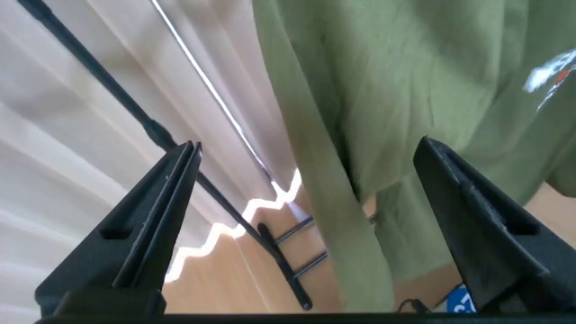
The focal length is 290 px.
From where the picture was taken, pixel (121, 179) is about 88.9 cm away.
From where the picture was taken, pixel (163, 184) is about 10.6 cm away.
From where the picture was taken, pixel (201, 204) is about 114.0 cm away.
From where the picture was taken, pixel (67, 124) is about 71.8 cm away.
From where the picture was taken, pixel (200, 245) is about 131.7 cm away.
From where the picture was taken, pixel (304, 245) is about 120.9 cm away.
